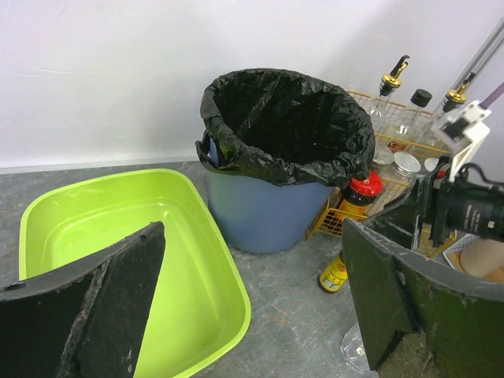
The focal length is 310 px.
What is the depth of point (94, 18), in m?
0.490
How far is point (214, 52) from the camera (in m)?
0.593
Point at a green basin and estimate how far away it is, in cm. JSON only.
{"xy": [200, 310], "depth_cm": 51.0}
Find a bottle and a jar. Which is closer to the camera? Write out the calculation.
Bottle: pixel (403, 131), depth ≈ 61.3 cm
Jar: pixel (359, 194), depth ≈ 53.0 cm
Compare the depths: 53.0 < 61.3
Answer: jar
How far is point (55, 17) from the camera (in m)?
0.473
